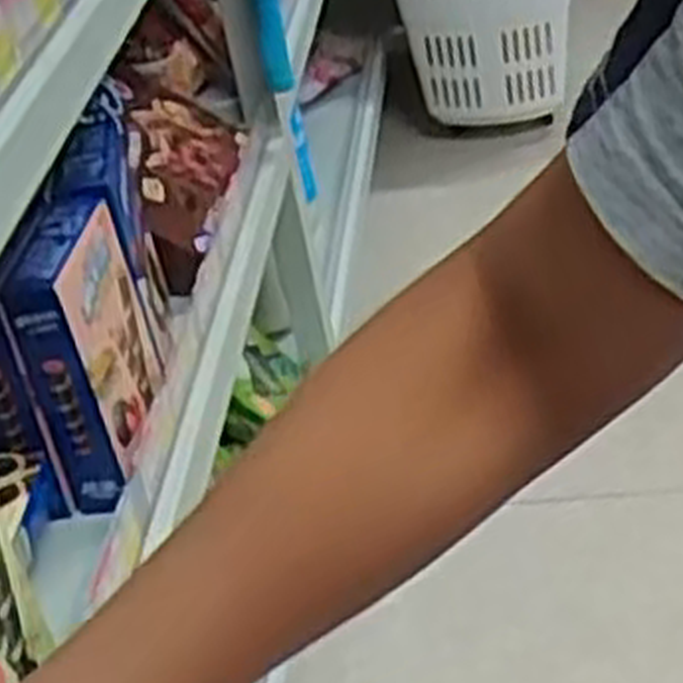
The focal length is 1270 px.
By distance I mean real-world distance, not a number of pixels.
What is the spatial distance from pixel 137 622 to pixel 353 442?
3.15 inches

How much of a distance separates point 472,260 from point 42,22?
30.3 cm

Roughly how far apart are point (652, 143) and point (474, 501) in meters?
0.141

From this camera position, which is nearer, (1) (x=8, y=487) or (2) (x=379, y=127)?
(1) (x=8, y=487)

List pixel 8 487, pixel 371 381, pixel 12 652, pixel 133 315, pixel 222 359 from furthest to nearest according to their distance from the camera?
pixel 222 359
pixel 133 315
pixel 8 487
pixel 12 652
pixel 371 381

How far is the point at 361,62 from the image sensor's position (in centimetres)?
178.9

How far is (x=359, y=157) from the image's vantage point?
175.7cm

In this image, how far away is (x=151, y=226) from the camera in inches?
34.14

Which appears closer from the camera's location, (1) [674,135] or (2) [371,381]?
(1) [674,135]

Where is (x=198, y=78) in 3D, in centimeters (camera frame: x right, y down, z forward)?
(-12.0, -22.2, 107.9)

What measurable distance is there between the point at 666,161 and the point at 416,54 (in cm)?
147.3

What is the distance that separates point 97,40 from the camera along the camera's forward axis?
0.642 meters

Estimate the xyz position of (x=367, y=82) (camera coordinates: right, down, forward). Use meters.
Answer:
(0.036, -0.365, 1.778)

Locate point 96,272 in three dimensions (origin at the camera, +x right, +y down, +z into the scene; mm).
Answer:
(-129, -37, 689)

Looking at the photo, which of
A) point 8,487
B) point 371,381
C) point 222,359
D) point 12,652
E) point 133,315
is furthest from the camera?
point 222,359

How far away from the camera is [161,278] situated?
858mm

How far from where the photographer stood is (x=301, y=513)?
0.382 m

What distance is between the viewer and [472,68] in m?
1.727

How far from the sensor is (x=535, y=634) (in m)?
1.094

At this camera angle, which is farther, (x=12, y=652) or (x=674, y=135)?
(x=12, y=652)

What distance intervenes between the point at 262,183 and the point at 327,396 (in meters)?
0.636

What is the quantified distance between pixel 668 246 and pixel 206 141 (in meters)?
0.713

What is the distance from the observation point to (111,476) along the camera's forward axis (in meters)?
0.717
